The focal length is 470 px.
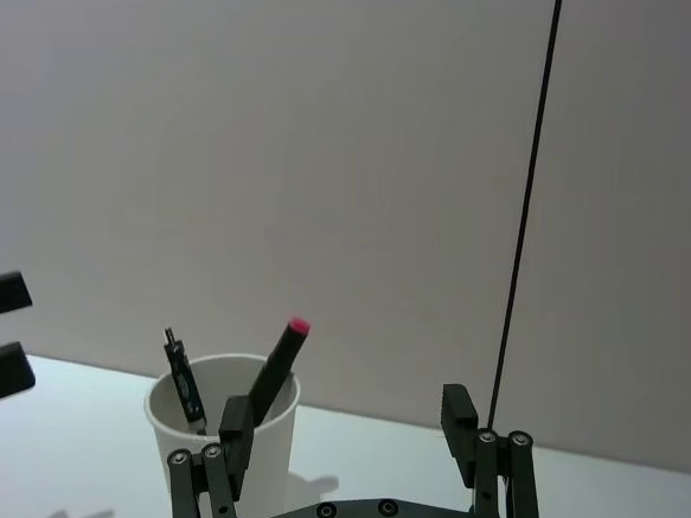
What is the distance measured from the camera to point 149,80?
14.79 inches

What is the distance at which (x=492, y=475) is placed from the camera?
0.433 ft

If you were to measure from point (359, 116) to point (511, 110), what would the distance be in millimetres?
105

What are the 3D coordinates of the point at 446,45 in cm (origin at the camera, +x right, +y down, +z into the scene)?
(6.7, -14.3, 31.4)

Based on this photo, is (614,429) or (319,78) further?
(614,429)

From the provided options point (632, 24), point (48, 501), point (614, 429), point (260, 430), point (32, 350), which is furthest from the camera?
point (32, 350)

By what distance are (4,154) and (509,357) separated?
0.496 meters

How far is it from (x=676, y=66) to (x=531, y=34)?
87mm

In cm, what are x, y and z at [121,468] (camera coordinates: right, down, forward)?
(-18.0, 16.9, 36.6)

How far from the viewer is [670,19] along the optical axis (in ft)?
0.916

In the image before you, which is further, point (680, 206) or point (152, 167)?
point (152, 167)

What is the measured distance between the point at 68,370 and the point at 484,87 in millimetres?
490

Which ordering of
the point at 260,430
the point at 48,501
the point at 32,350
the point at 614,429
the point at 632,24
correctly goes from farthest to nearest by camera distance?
the point at 32,350
the point at 614,429
the point at 48,501
the point at 632,24
the point at 260,430

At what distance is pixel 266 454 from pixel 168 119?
279 mm

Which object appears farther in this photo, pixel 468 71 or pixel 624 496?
pixel 624 496

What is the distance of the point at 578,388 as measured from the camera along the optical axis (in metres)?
0.374

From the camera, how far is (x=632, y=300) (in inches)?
13.36

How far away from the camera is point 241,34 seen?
345 millimetres

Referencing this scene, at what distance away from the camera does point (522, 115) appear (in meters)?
0.318

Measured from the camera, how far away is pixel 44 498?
338 mm

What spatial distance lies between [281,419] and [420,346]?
0.174 metres

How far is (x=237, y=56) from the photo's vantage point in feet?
1.154

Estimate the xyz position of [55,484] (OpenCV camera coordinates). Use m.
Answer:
(-0.225, 0.174, 0.350)
